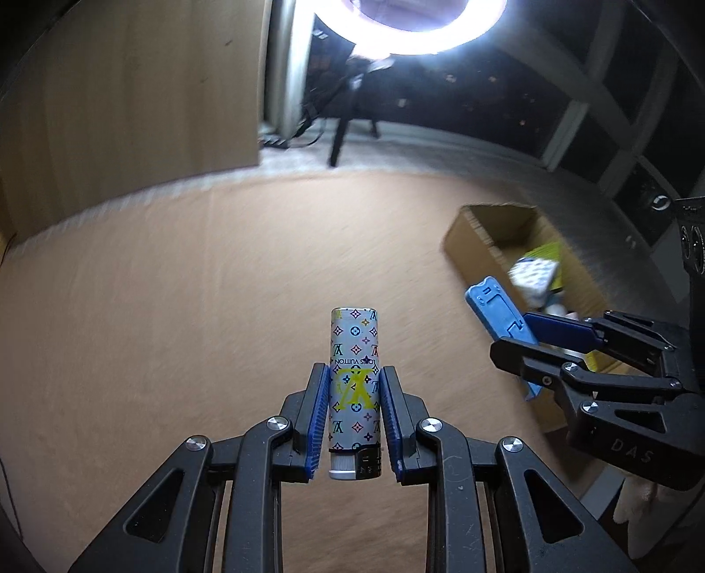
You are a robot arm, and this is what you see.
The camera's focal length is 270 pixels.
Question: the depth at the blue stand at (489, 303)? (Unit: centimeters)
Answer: 11.9 cm

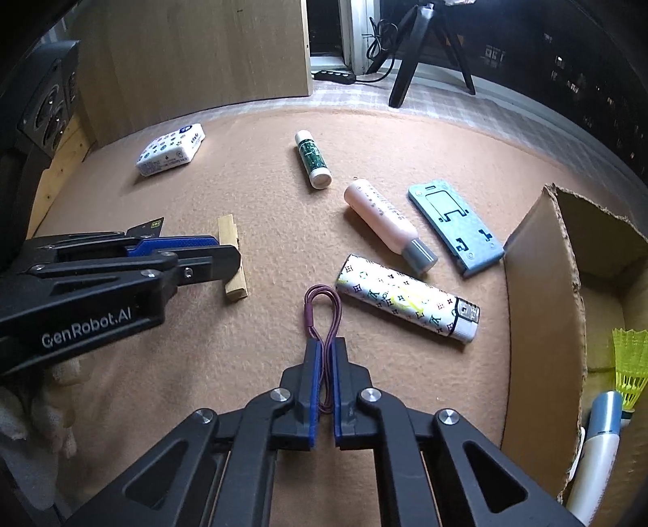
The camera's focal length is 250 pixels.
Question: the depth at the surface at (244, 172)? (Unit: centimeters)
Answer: 19.5 cm

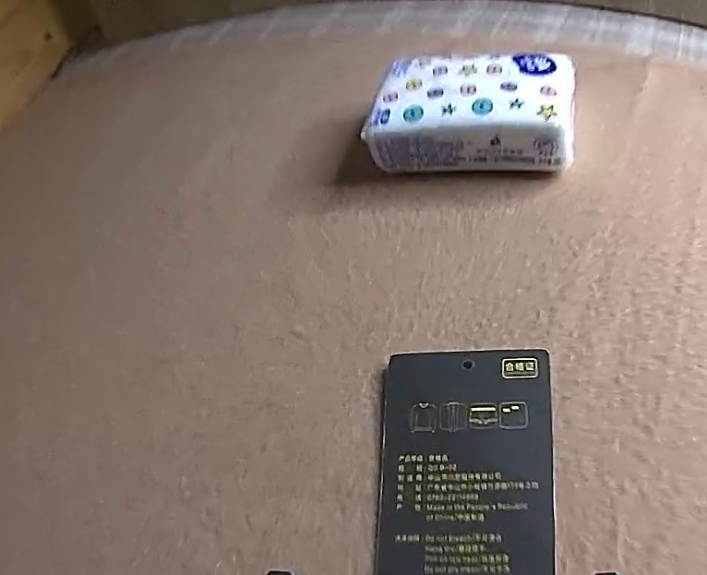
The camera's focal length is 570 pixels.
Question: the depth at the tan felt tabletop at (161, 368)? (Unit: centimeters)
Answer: 21.3 cm

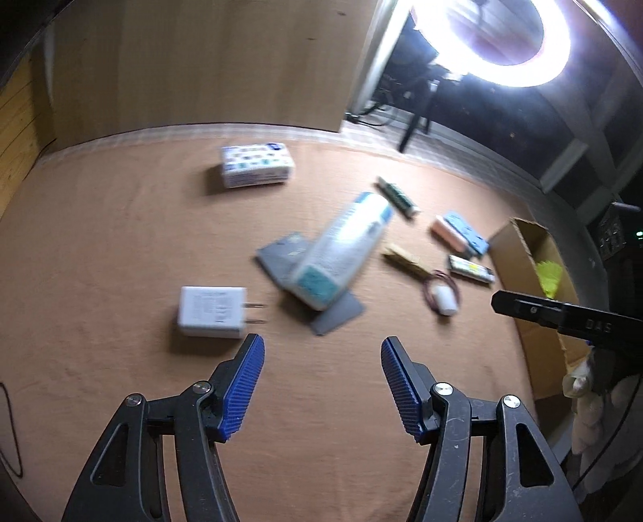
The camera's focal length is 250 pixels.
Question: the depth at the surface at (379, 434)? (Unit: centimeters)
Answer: 16.2 cm

